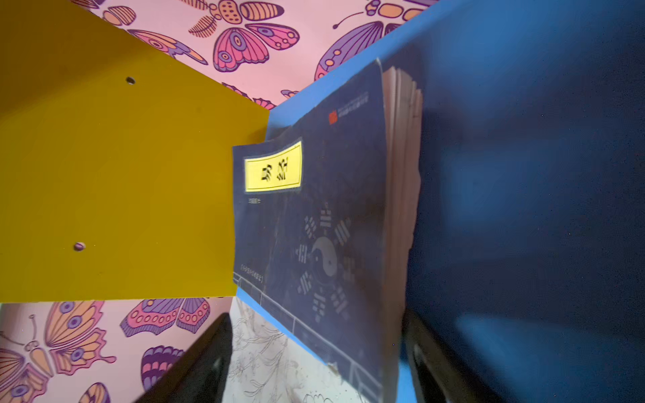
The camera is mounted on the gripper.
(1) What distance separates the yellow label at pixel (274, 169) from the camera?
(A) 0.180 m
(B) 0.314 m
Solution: A
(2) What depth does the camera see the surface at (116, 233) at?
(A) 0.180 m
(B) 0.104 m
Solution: A
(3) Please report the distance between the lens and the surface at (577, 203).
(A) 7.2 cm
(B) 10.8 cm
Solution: A
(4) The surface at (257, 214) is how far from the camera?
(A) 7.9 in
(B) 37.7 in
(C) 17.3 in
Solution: A
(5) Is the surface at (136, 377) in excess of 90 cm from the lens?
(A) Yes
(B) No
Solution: B
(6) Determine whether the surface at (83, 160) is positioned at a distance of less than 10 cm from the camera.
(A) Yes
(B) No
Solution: B
